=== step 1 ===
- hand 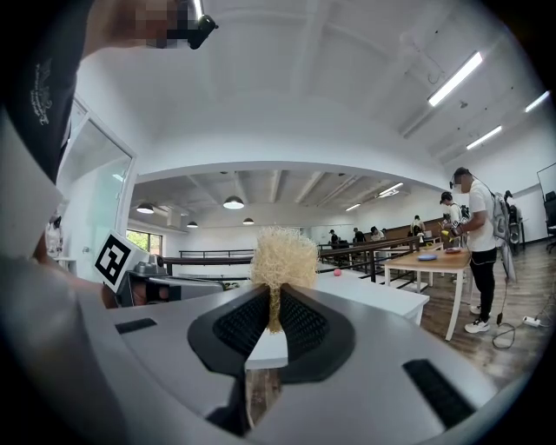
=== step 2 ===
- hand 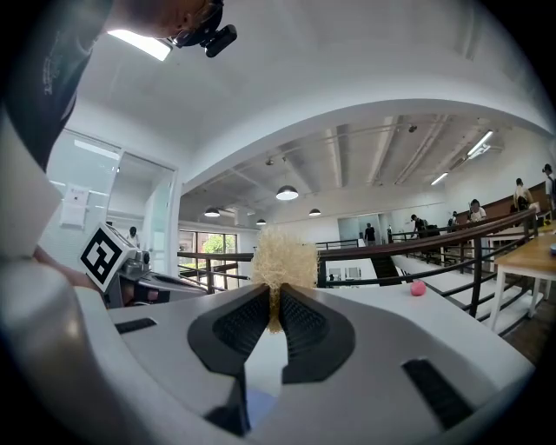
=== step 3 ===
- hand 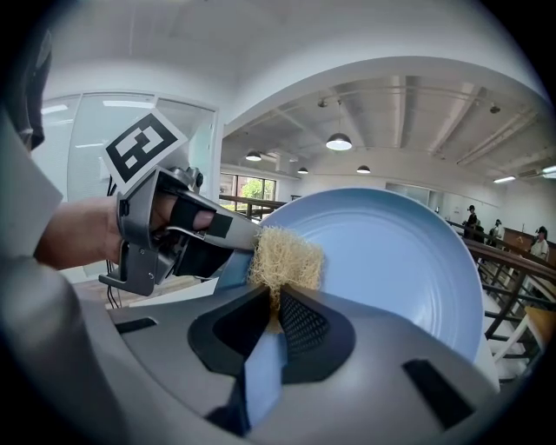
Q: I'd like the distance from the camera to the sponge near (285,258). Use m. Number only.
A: 0.11
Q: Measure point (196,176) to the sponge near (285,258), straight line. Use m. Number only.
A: 0.13
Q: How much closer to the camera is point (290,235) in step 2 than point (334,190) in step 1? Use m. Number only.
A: 5.79
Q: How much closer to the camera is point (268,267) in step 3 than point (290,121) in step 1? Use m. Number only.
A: 1.73
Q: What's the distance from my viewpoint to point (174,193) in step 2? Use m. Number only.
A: 1.83
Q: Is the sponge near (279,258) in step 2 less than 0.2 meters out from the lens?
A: yes
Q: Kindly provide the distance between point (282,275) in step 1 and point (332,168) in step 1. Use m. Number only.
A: 2.10
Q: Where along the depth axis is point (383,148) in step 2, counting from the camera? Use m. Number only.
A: 3.04
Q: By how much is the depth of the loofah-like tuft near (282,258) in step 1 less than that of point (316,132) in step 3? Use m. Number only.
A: 4.20
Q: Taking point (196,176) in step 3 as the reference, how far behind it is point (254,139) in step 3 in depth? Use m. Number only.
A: 4.87
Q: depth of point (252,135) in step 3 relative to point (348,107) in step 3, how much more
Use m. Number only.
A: 2.04
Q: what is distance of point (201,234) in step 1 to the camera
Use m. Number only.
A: 5.99
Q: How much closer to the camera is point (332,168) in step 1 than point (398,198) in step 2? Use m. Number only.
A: 2.97
